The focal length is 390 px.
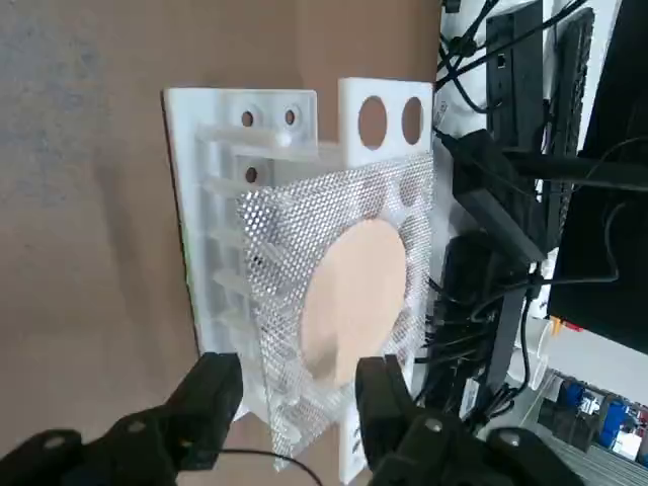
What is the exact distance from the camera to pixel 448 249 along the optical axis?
1.650ft

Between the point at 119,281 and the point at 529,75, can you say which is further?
the point at 529,75

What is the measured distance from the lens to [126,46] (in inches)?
7.07

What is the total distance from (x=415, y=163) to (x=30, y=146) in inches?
6.89

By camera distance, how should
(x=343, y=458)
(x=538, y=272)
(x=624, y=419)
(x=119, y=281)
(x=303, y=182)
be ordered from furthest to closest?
(x=624, y=419) → (x=538, y=272) → (x=343, y=458) → (x=119, y=281) → (x=303, y=182)

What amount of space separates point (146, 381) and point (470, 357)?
39.4 cm

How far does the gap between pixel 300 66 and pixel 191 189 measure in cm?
11.1

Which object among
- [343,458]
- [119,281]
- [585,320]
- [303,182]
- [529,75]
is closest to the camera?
[303,182]

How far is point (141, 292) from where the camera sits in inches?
8.35

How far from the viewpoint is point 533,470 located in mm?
85

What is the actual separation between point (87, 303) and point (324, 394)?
0.125 m

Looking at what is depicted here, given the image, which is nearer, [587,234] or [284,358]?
[284,358]

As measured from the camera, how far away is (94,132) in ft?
0.585

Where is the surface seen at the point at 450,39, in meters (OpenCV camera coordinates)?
(0.120, -0.203, 0.381)

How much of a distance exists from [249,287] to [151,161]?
0.105 meters

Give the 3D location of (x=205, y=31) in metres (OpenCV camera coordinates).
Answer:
(-0.064, -0.113, 0.204)

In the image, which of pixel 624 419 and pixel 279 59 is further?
pixel 624 419

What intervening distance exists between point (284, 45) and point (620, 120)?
47.9 centimetres

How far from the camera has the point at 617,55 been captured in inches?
19.76

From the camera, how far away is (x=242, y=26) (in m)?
0.219

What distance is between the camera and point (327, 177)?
0.158m

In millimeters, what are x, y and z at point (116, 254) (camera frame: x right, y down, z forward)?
(-107, 4, 198)

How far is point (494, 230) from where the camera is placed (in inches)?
17.83
